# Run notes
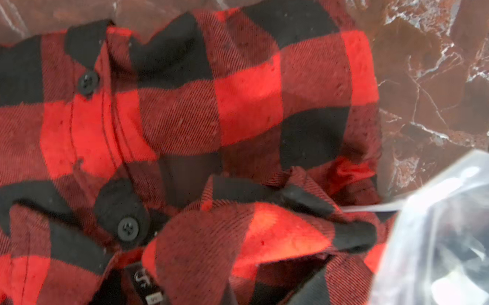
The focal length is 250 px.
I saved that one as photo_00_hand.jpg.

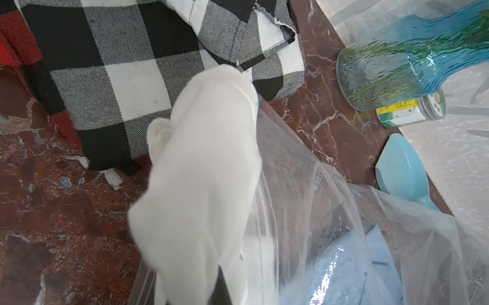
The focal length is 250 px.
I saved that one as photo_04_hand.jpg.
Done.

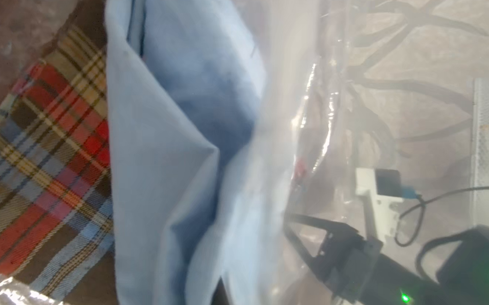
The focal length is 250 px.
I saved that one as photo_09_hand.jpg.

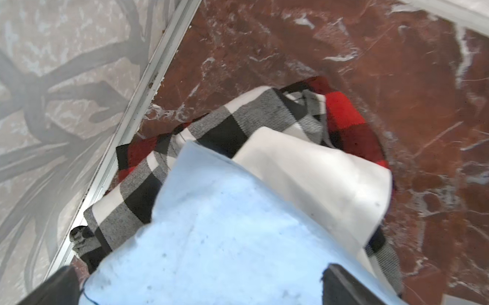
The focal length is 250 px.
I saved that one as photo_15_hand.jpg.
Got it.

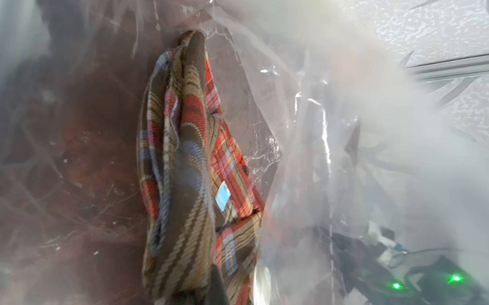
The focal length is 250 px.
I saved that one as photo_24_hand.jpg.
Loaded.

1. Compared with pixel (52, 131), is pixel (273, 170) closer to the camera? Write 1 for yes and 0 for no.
0
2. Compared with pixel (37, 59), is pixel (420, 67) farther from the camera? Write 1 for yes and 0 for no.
1
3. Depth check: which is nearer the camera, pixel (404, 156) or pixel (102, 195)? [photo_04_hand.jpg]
Pixel (102, 195)
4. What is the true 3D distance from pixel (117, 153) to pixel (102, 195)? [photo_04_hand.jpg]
2.8 inches
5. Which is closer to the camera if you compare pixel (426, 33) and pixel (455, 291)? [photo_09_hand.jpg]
Pixel (455, 291)
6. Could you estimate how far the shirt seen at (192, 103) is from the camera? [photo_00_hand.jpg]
4.5 inches
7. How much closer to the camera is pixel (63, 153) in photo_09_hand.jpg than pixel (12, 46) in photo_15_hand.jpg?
1.4 inches
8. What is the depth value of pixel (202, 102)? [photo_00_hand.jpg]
4.5 inches
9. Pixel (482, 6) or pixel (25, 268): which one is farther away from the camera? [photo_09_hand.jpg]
Pixel (482, 6)
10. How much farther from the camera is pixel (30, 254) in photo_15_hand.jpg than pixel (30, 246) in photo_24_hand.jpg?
6.0 inches
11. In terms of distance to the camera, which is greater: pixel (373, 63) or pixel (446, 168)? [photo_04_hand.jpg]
Pixel (446, 168)
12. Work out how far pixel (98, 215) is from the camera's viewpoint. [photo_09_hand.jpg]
5.8 inches
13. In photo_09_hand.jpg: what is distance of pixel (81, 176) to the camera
5.4 inches
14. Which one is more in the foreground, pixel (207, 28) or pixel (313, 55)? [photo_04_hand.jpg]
Pixel (207, 28)
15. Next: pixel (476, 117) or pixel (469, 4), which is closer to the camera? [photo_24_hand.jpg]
Pixel (469, 4)
